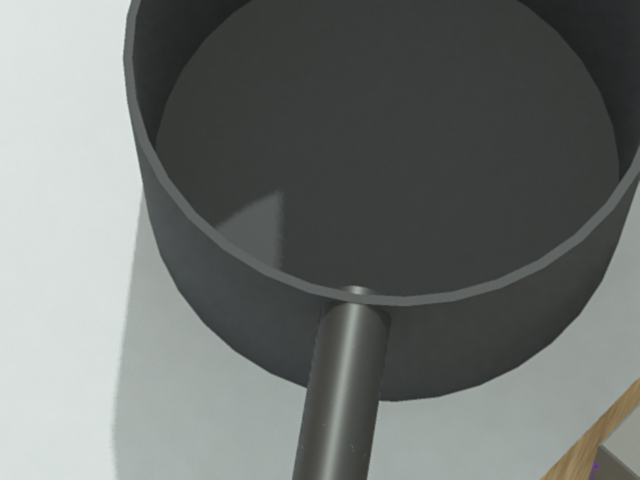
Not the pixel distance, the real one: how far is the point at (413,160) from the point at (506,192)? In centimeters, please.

3.4 centimeters

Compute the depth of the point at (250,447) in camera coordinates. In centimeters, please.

98.0 centimeters

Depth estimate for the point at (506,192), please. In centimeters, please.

101.1 centimeters

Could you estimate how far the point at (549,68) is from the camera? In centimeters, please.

102.9 centimeters

